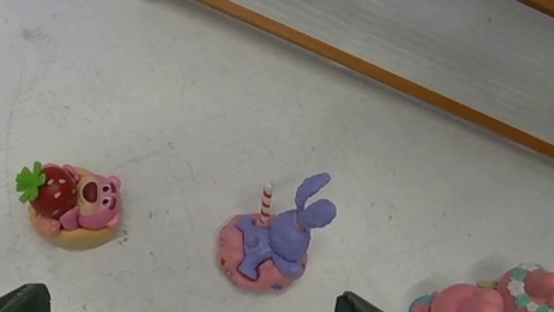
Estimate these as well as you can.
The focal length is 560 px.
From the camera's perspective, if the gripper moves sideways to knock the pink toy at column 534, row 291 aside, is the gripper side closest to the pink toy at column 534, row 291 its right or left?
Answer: right
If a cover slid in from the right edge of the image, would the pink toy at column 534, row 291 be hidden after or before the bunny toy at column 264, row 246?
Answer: before
